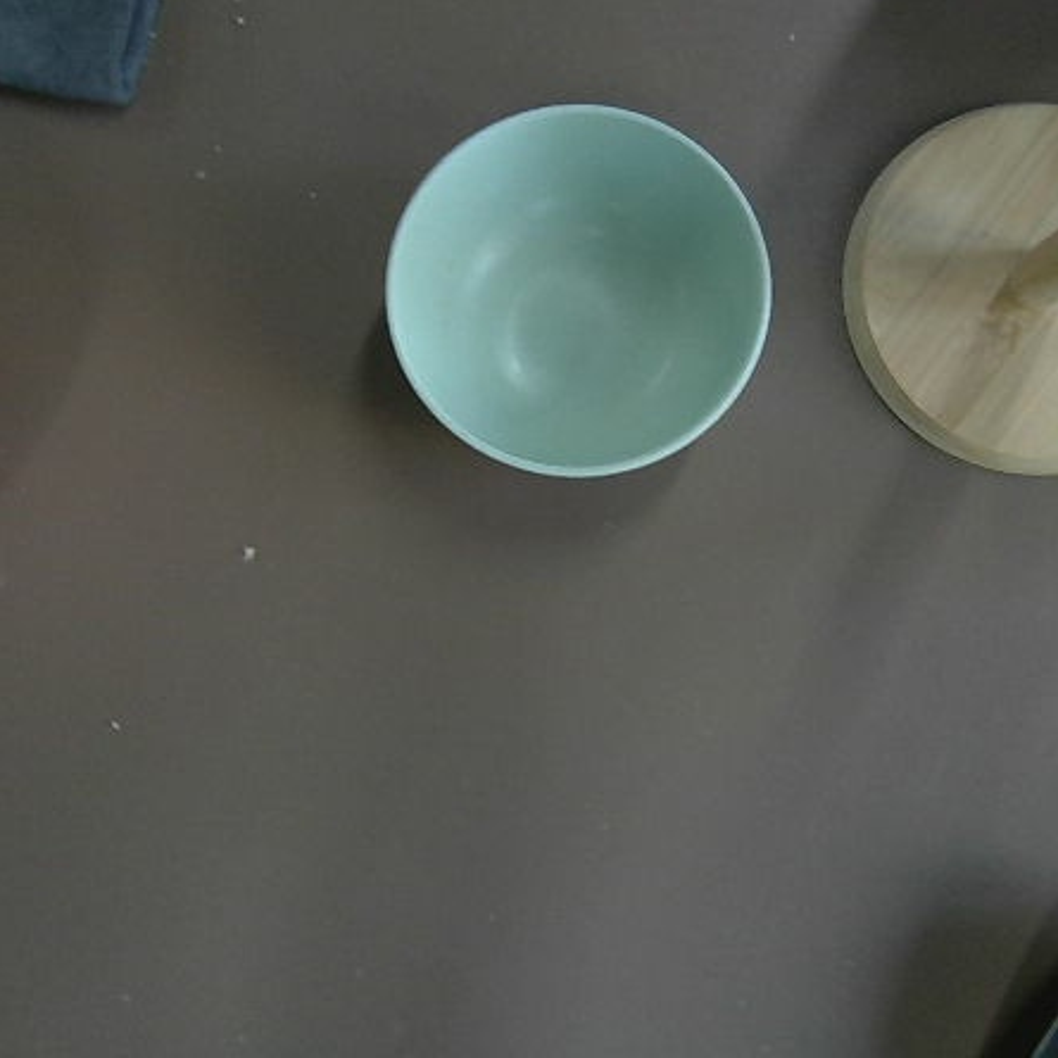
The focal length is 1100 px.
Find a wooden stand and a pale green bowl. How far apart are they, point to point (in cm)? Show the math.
Wooden stand: at (1037, 267), depth ≈ 40.5 cm
Pale green bowl: at (578, 274), depth ≈ 43.4 cm
Offset in the image plane ≈ 16.9 cm
Depth offset = 43.4 − 40.5 = 2.9 cm
Distance = √(offset in the image plane² + depth offset²) = √(16.9² + 2.9²) = 17.1 cm
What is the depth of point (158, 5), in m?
0.45
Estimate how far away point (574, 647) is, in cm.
42.7
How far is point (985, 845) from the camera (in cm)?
41.9
